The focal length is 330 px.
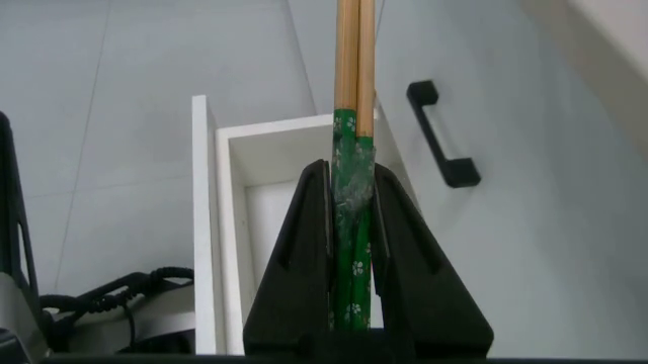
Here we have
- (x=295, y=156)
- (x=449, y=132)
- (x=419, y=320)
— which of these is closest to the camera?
(x=419, y=320)

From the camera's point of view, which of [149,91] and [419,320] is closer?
[419,320]

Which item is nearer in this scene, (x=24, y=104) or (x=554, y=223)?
(x=554, y=223)

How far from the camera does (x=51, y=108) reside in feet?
3.688

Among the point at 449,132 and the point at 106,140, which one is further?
the point at 106,140

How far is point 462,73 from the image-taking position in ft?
0.760

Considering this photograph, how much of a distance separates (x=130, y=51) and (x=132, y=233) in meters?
0.735

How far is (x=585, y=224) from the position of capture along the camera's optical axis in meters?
0.152

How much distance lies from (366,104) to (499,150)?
0.444ft

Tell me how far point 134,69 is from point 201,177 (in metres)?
1.072

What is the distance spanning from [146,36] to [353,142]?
1.458 meters

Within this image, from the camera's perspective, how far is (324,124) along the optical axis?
0.440 m

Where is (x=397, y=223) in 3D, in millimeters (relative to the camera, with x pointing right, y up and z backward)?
(22, -12, -96)

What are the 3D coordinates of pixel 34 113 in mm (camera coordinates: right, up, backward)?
(-970, 227, -1116)

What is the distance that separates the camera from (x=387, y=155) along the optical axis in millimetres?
521

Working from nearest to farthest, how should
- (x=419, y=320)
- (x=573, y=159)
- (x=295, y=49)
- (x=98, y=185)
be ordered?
1. (x=419, y=320)
2. (x=573, y=159)
3. (x=98, y=185)
4. (x=295, y=49)

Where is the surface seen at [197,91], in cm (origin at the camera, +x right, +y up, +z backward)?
(-42.5, 30.8, -113.9)

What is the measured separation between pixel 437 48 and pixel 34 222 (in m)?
1.156

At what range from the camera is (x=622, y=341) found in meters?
0.144

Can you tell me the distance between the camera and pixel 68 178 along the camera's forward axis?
1.001 meters

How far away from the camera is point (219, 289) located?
332 millimetres

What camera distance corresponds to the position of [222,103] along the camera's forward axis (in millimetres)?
1112

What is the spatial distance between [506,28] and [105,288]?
0.761 m
